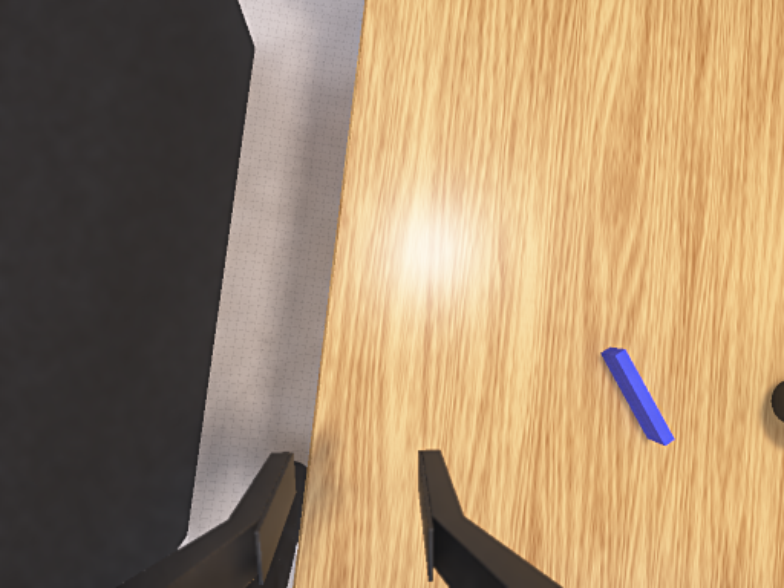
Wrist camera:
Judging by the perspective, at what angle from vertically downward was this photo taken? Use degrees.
7°
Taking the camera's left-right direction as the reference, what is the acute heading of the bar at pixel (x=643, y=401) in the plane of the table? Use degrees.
61°
